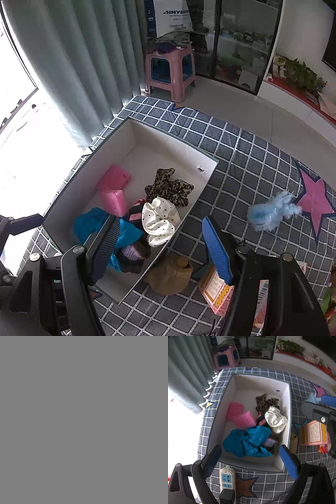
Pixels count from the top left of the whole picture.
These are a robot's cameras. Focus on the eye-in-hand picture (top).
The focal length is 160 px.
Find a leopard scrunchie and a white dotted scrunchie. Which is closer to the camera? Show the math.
Leopard scrunchie: pixel (168, 187), depth ≈ 31.8 cm
White dotted scrunchie: pixel (159, 219), depth ≈ 24.2 cm
Comparison: 24.2 < 31.8
Closer to the camera: white dotted scrunchie
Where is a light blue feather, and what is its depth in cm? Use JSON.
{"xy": [272, 211], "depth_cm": 24.1}
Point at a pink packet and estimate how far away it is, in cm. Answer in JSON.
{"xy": [216, 290], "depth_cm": 15.7}
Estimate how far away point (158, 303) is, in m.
0.237
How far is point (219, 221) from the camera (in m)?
0.296
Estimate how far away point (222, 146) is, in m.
0.363
